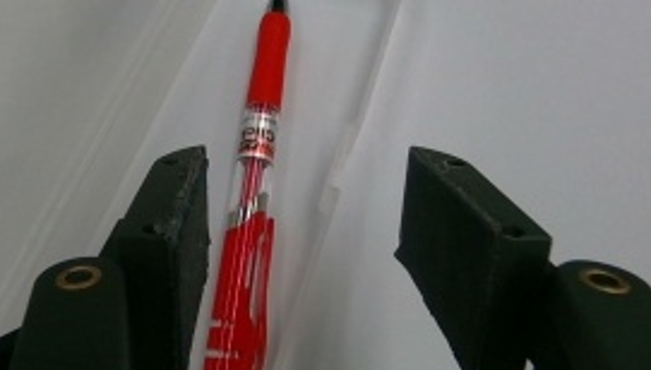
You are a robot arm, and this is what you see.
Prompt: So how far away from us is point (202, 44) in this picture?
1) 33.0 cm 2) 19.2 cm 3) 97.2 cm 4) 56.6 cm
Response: 2)

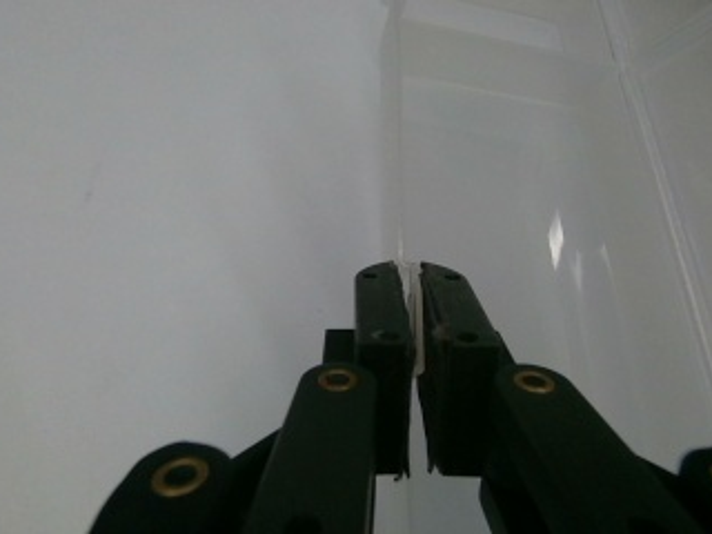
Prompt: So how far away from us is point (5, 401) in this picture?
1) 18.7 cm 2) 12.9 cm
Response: 2)

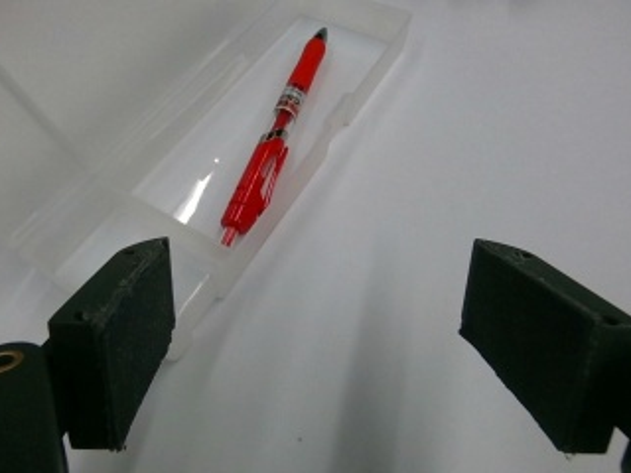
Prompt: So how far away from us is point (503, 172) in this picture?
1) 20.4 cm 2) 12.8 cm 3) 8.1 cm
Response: 1)

